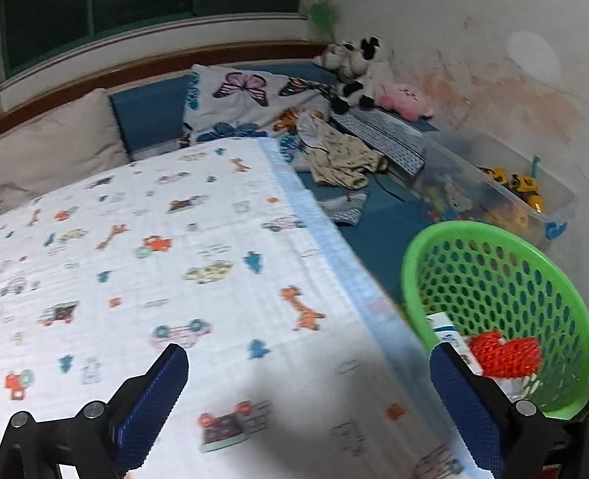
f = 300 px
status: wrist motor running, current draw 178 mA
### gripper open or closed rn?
open

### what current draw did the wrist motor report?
The wrist motor reported 178 mA.

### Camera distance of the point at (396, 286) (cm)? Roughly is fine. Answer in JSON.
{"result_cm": 66}

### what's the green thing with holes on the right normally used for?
holding or carrying items

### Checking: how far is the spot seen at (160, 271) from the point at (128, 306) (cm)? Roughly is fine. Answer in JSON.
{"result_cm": 5}

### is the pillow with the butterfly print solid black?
No, the butterfly-print pillow has a white background.

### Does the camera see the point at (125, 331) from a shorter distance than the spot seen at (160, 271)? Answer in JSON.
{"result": true}

